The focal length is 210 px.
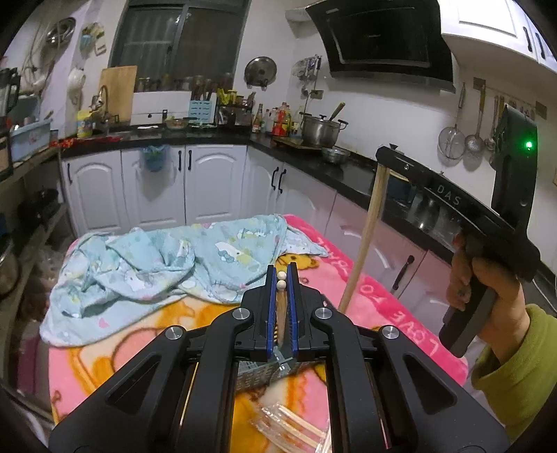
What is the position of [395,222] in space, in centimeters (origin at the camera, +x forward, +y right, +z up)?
(54.6, 33.3, -0.3)

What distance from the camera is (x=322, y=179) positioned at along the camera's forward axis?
789mm

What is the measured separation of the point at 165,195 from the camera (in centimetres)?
123.1

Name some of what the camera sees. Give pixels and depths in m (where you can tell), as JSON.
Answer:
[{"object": "long stick", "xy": [366, 237]}, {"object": "pink blanket", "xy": [383, 296], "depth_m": 0.484}, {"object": "light blue patterned cloth", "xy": [157, 265], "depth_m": 0.386}, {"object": "holder", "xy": [261, 371], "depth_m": 0.218}]

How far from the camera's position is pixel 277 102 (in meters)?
1.786

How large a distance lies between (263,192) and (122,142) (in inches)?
35.73

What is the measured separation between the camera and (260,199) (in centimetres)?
128.9

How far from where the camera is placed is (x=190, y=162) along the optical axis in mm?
1212

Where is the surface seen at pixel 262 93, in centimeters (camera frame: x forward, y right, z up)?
(169.3, -14.4, 115.4)

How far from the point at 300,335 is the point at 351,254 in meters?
0.705

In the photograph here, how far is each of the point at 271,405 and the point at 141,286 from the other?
0.328 m

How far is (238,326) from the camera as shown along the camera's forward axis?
0.071 metres

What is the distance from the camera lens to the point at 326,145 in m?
1.156

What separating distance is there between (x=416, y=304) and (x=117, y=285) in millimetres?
763

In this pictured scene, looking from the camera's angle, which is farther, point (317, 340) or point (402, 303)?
point (402, 303)

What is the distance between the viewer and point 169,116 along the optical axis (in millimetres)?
1391

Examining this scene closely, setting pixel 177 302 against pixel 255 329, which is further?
pixel 177 302

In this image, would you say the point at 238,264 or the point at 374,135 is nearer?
the point at 238,264
